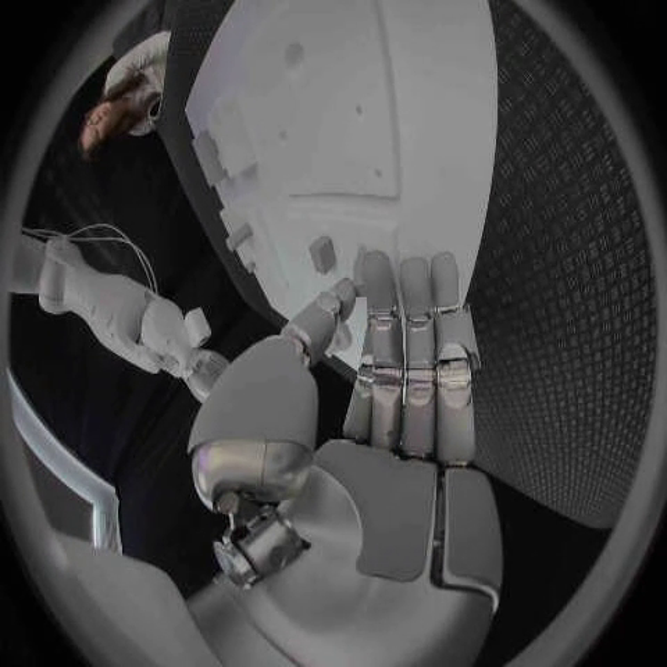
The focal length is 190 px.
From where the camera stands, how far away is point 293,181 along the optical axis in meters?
0.14

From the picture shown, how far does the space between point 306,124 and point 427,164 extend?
0.08 meters

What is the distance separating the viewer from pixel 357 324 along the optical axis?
8.42 inches

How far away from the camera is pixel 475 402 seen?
0.16 m

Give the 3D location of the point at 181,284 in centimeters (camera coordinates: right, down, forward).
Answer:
(-103.6, -26.3, 99.2)

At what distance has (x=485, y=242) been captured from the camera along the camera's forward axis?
0.269 ft

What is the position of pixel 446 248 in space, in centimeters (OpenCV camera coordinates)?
(6.7, -4.1, 9.7)

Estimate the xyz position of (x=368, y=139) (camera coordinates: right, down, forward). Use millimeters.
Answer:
(18, -84, 80)

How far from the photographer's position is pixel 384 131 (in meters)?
0.07

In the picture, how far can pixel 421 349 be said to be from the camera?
0.300ft

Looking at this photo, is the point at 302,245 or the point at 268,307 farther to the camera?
the point at 268,307

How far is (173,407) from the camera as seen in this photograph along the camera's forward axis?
1.09 m

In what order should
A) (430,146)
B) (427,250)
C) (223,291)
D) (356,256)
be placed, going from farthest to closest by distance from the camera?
(223,291), (356,256), (427,250), (430,146)

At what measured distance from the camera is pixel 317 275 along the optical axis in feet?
0.68

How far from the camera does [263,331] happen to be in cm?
121.9

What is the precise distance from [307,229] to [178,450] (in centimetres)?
140.9

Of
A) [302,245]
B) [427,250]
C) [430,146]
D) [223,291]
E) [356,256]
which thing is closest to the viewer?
[430,146]

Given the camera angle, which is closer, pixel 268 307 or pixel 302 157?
pixel 302 157

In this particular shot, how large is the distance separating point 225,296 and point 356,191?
147.3 cm

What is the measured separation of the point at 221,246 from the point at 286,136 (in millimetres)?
465

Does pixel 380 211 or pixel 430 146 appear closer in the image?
pixel 430 146

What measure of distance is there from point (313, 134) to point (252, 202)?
0.489ft
